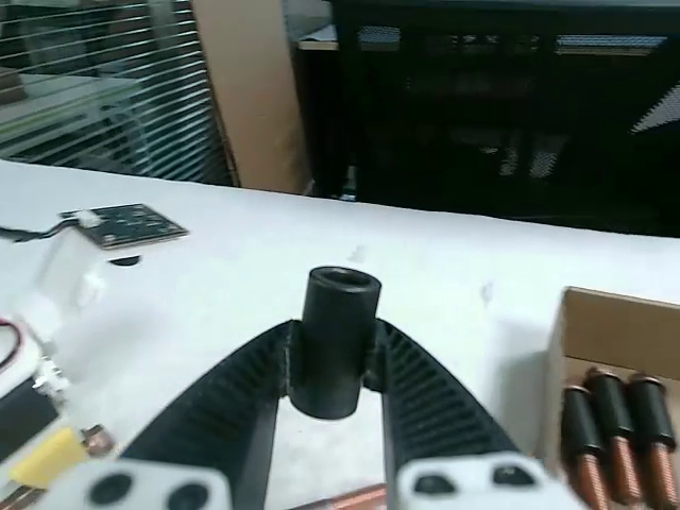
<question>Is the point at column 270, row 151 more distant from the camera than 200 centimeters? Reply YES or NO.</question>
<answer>NO.</answer>
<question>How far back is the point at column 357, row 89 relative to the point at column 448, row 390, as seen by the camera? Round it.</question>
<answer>46 centimeters.</answer>
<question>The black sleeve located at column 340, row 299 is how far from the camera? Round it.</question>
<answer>12 centimeters.</answer>
